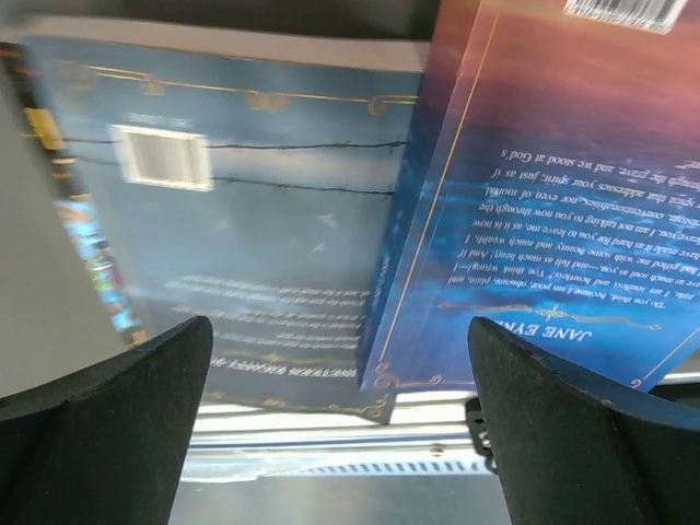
- If the wrist camera were aimed at the Jane Eyre book seen at 547,197, which way should it pan to aim at the grey-blue book seen at 252,208, right or left?
- Left
- If the arm must grab whichever item is horizontally nearer the right edge of the image, which does it take, the grey-blue book seen at 252,208 or the Jane Eyre book seen at 547,197?
- The Jane Eyre book
